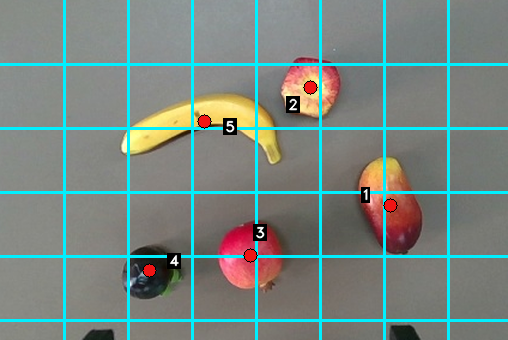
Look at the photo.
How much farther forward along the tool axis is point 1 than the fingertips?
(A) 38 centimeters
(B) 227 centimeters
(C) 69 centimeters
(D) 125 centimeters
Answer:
(A)
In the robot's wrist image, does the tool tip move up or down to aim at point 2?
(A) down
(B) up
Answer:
(B)
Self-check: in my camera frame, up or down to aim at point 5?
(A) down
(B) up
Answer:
(B)
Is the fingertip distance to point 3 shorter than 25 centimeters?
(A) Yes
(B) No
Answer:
(B)
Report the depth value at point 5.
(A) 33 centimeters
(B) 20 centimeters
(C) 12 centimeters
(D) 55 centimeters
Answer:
(D)
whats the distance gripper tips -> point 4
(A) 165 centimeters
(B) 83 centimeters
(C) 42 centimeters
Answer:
(C)
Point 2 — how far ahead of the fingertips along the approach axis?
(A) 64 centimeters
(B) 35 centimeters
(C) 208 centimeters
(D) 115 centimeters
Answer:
(B)
